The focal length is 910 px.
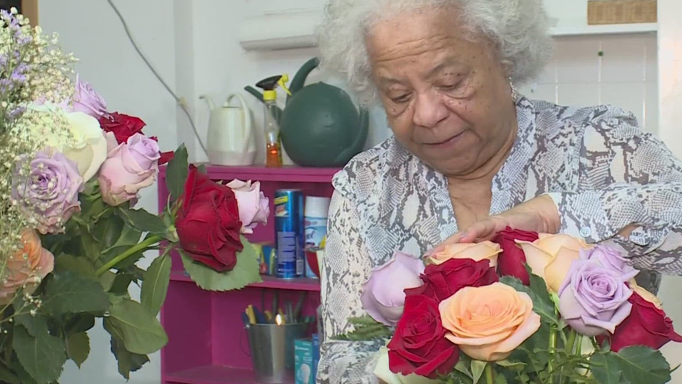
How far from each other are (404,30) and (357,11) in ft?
0.27

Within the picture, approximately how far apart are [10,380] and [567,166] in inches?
32.1

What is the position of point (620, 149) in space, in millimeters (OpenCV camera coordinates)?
(391, -59, 1270)

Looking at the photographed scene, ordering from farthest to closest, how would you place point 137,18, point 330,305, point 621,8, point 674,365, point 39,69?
point 137,18, point 621,8, point 674,365, point 330,305, point 39,69

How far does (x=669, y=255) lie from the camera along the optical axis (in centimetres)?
109

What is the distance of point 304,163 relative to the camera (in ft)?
9.12

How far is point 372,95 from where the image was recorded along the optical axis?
1393 millimetres

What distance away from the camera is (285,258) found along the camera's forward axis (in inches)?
110

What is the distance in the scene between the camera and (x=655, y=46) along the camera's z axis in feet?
8.89

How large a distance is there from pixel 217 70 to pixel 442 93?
6.81ft

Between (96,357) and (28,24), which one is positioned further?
(96,357)

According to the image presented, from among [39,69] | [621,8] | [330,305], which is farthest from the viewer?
[621,8]

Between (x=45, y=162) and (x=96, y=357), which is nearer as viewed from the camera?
(x=45, y=162)

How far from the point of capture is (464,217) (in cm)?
136

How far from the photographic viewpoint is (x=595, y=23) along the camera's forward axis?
8.64ft

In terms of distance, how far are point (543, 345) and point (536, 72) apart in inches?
27.5

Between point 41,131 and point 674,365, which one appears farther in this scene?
point 674,365

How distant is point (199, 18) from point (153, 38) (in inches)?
8.4

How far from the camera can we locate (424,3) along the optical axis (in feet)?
4.06

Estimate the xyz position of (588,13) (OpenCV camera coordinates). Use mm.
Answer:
(725, -522, 2646)

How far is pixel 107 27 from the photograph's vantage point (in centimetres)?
312

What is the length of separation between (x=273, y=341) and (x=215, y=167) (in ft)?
1.89

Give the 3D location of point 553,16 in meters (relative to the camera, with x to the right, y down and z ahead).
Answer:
(0.67, -0.55, 2.84)
